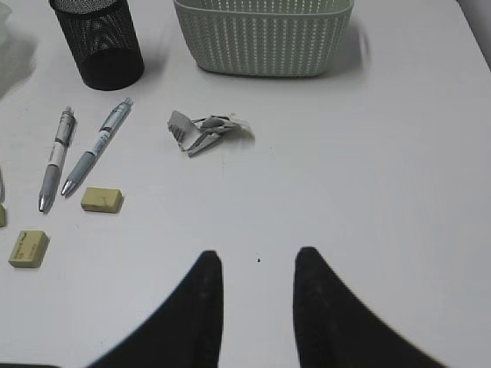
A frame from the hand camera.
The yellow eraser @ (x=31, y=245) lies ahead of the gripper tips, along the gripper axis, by 22 centimeters.
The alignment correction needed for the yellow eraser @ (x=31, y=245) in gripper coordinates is 19 centimeters left and 12 centimeters down.
